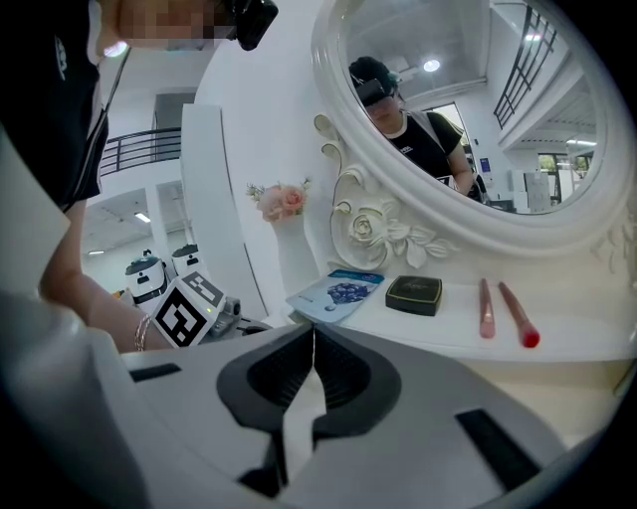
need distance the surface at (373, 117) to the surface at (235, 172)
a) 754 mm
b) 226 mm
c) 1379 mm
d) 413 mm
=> a) 754 mm
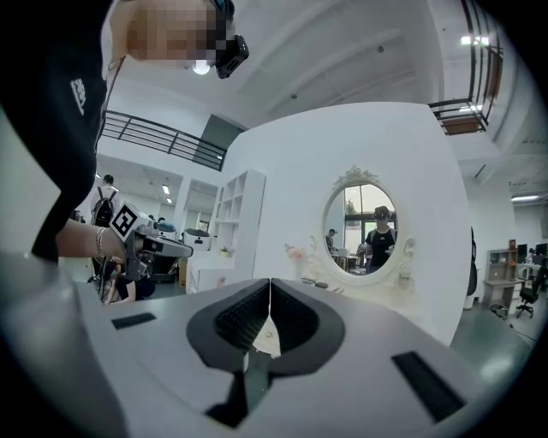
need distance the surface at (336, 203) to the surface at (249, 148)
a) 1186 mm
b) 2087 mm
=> b) 2087 mm
